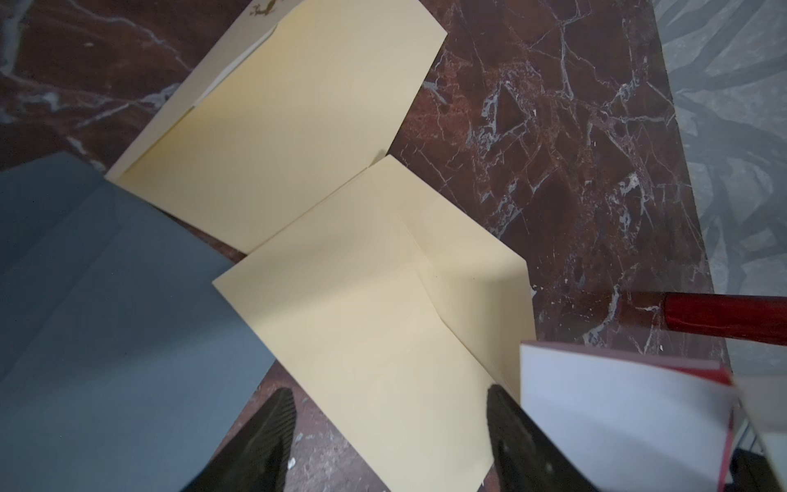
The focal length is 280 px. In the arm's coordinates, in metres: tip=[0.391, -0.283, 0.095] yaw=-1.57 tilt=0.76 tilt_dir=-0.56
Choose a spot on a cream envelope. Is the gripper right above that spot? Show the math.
Cream envelope: at (381, 296)
Going straight down, the gripper lands at: (331, 353)
Error right in the image: about 0.032 m
Error up in the image: about 0.031 m
Image right, in the arm's axes = (cos(yaw), sin(yaw)) = (cos(-1.57), sin(-1.57)) = (0.001, -1.000)
Image up, in the arm's axes = (-sin(yaw), cos(yaw)) = (1.000, 0.001)
Move = error right * image right + error up * image up = 0.032 * (0.001, -1.000) + 0.031 * (1.000, 0.001) = (0.031, -0.032) m
New position = tip + move = (0.391, -0.283) + (0.031, -0.032) = (0.422, -0.315) m
Length of the move = sqrt(0.031^2 + (-0.032)^2) = 0.045 m
Lined up (within 0.02 m)? 0.045 >= 0.02, so no
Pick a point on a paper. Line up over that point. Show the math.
Paper: at (301, 117)
Going straight down, the gripper lands at: (331, 353)
Error right in the image: about -0.024 m
Error up in the image: about 0.133 m
Image right, in the arm's axes = (cos(yaw), sin(yaw)) = (cos(-1.57), sin(-1.57)) = (0.001, -1.000)
Image up, in the arm's axes = (-sin(yaw), cos(yaw)) = (1.000, 0.001)
Move = error right * image right + error up * image up = -0.024 * (0.001, -1.000) + 0.133 * (1.000, 0.001) = (0.133, 0.024) m
New position = tip + move = (0.391, -0.283) + (0.133, 0.024) = (0.524, -0.259) m
Length of the move = sqrt(0.133^2 + 0.024^2) = 0.135 m
Lined up before moving (within 0.02 m)? 0.135 >= 0.02, so no
